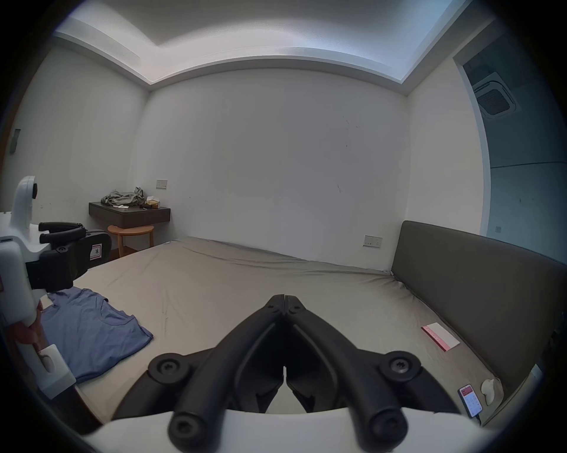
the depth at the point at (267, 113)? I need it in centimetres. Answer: 131.1 centimetres
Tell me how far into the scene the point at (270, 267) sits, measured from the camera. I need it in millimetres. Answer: 1143 millimetres
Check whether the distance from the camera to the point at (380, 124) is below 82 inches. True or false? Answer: true
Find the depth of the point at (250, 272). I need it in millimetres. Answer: 1024 millimetres
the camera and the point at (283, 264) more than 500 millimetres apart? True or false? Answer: true
